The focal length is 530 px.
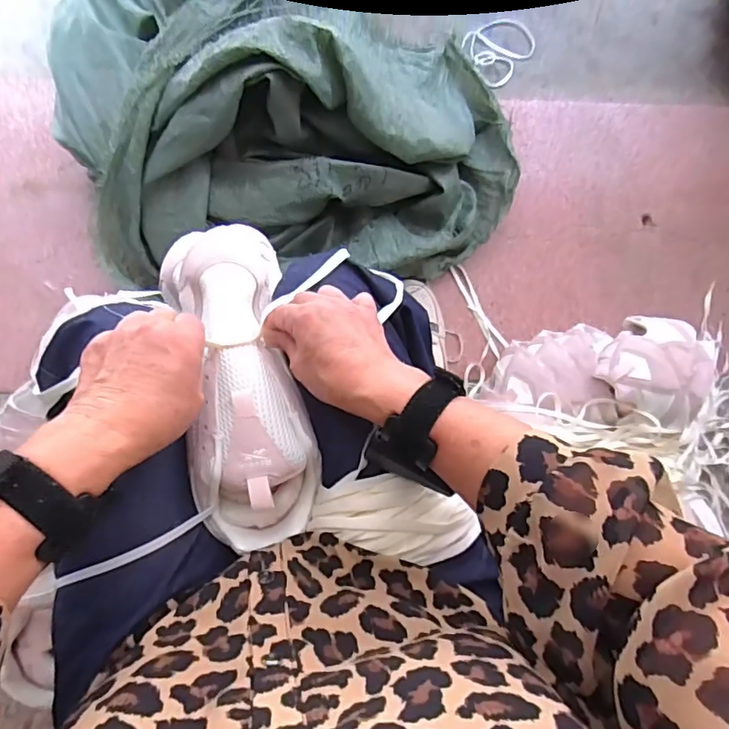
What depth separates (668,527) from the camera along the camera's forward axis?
0.253m

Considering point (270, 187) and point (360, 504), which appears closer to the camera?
point (360, 504)

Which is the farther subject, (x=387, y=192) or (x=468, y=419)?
(x=387, y=192)

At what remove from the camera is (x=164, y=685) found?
0.266 metres

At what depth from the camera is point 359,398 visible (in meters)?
0.333

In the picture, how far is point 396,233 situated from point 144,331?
1.816 feet

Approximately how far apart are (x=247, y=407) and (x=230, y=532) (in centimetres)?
10.4

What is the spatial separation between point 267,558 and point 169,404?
0.453 ft

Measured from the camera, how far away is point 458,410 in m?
0.314

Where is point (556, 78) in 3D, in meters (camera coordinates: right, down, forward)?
(0.360, -0.537, 1.005)

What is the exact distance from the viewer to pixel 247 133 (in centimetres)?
69.9

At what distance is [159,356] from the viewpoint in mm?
316

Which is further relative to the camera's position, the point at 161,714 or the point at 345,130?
the point at 345,130

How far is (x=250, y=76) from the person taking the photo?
0.584 m

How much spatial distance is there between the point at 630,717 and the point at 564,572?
0.201 feet

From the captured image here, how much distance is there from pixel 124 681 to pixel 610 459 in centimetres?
27.5

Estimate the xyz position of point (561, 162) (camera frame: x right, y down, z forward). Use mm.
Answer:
(354, -363, 963)

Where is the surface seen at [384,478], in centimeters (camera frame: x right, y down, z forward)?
(1.5, 8.5, 39.1)

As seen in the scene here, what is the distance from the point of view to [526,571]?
277mm

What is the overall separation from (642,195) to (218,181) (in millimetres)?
768

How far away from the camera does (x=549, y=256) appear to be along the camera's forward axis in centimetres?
94.6

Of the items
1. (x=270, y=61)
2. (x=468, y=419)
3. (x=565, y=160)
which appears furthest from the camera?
(x=565, y=160)

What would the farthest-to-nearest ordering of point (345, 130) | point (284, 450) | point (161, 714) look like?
point (345, 130) → point (284, 450) → point (161, 714)
